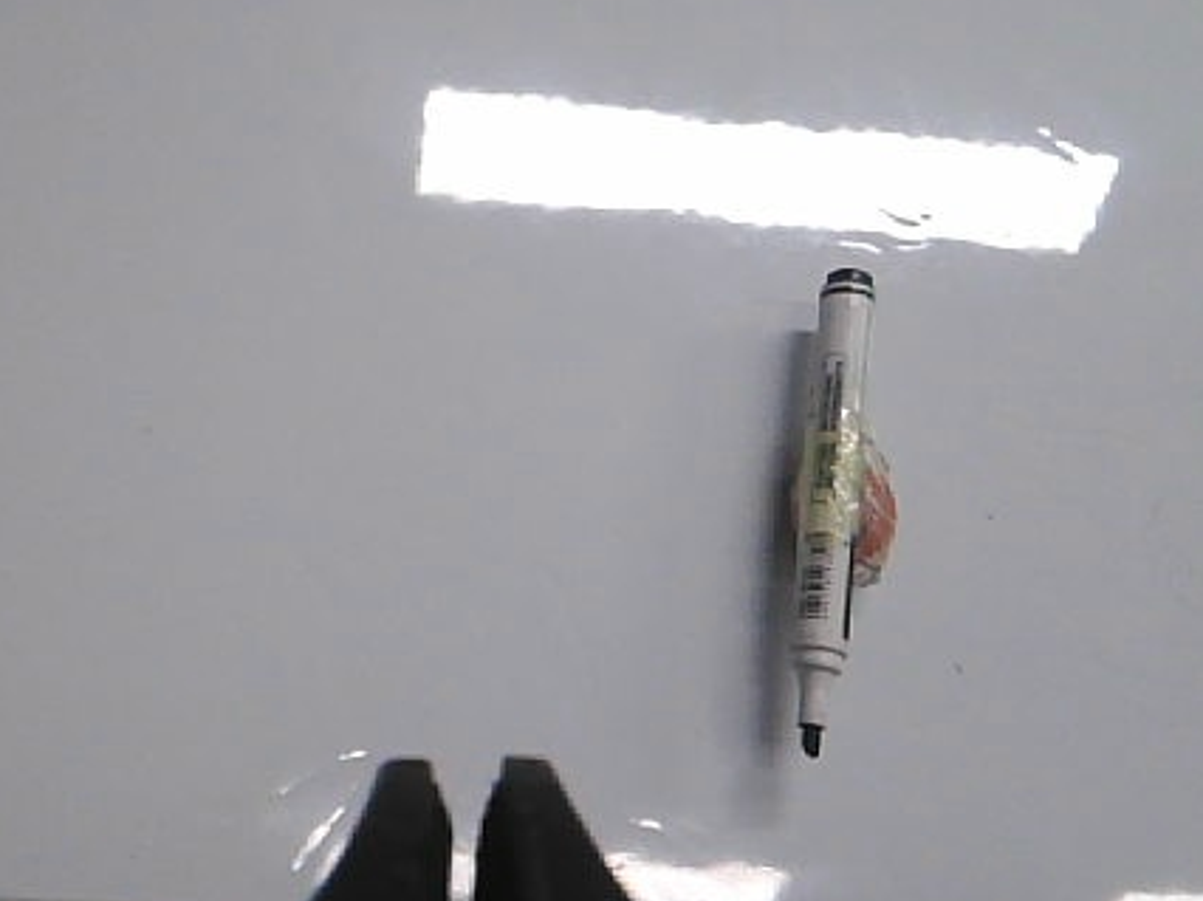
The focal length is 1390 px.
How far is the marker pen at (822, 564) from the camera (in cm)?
38.0
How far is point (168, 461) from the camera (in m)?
0.366
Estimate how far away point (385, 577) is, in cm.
36.5
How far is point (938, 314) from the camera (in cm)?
41.8
